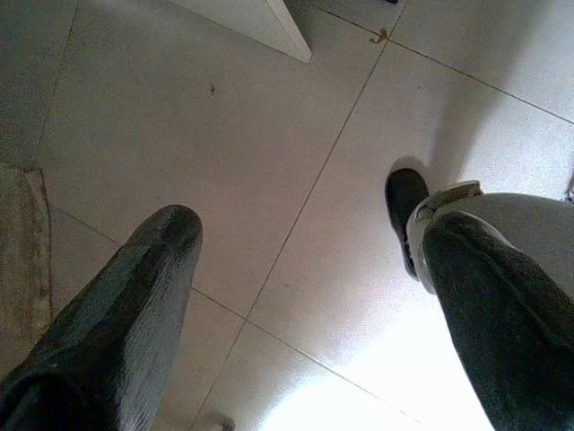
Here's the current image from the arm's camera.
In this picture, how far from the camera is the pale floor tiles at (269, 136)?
Maybe 63.7 centimetres.

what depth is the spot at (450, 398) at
About 64.2 centimetres from the camera.

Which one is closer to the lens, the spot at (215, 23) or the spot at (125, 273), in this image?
Looks like the spot at (125, 273).

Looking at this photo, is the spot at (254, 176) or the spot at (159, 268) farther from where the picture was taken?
The spot at (254, 176) is farther.

